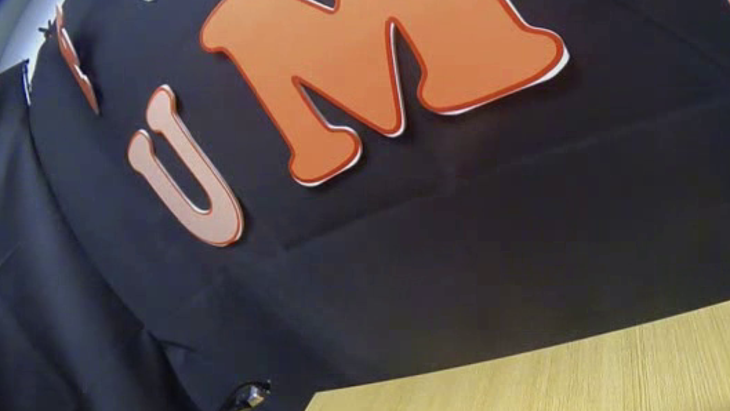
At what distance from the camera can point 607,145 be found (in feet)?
1.250

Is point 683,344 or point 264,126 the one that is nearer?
point 683,344

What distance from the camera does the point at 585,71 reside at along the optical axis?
14.04 inches

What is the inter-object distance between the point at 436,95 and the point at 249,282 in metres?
0.500

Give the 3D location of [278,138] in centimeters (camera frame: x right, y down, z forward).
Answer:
(-11.5, -9.7, 55.7)

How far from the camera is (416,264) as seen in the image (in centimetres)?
56.9

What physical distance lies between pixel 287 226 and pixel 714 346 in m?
0.583

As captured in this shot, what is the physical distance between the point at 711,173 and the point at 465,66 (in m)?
0.273

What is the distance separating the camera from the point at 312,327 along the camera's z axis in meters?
0.753

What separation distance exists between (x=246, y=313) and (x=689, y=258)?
0.759 metres

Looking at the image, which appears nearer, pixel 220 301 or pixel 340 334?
pixel 340 334

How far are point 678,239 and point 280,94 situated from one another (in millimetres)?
497

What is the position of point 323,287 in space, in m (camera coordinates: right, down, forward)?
(-0.067, 0.137, 0.675)

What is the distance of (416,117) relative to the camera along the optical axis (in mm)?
462

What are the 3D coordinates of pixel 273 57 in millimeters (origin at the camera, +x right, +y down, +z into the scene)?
(-122, -197, 497)

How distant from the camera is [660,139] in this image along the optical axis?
13.87 inches

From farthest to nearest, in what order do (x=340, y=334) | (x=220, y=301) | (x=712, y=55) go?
(x=220, y=301), (x=340, y=334), (x=712, y=55)

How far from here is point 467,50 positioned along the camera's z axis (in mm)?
398

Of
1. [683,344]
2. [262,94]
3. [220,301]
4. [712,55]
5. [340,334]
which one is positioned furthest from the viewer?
[220,301]

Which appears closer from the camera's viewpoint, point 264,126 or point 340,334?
point 264,126

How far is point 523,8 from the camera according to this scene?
0.354 metres

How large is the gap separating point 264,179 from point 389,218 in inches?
7.55

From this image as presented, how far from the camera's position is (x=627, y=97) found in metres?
0.349
